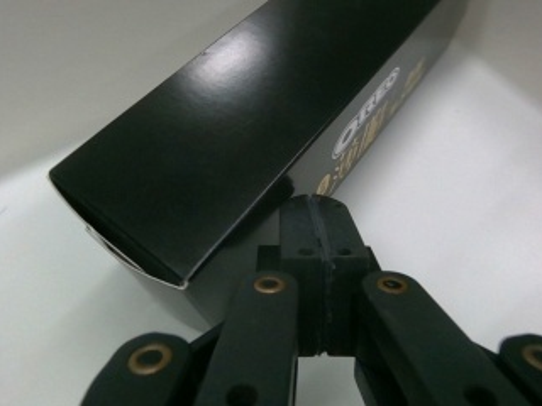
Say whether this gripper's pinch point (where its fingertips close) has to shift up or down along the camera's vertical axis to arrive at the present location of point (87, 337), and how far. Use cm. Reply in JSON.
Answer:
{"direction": "down", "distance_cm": 3.9}

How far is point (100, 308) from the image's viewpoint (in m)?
0.131

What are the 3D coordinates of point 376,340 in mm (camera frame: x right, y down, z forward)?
(19, 25, 65)

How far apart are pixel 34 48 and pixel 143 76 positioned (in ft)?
0.136

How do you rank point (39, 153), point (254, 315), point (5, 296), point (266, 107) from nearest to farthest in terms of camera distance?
point (254, 315)
point (266, 107)
point (5, 296)
point (39, 153)

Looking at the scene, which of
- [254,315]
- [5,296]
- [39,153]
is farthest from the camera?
[39,153]

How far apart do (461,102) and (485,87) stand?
0.017 meters

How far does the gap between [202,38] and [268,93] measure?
3.59 inches

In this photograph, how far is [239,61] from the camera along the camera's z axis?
9.6 centimetres

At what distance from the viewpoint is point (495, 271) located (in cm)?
13.6

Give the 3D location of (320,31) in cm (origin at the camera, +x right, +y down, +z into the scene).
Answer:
(1.4, -4.8, 10.3)

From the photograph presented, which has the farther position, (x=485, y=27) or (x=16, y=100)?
(x=485, y=27)

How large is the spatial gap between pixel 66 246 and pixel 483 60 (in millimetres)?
210

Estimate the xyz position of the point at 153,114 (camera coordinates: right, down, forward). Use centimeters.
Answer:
(-3.4, -2.5, 10.6)

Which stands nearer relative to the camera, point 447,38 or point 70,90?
point 70,90

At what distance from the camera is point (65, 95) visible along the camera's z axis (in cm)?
15.0

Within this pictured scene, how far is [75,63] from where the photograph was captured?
0.470ft

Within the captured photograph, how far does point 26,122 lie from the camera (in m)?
0.149

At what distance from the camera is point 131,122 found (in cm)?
10.4

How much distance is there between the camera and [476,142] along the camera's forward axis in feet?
0.541

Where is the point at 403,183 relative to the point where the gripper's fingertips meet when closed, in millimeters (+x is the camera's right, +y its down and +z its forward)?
(46, -16, 41)

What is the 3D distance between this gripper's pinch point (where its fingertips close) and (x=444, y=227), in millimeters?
67

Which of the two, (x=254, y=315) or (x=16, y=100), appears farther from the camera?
(x=16, y=100)

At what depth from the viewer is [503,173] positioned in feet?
0.515

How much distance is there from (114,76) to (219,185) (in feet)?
0.327

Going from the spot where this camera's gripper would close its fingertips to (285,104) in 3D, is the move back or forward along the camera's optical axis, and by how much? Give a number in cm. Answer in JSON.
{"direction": "back", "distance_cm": 2.3}

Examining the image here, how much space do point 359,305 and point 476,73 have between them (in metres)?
0.166
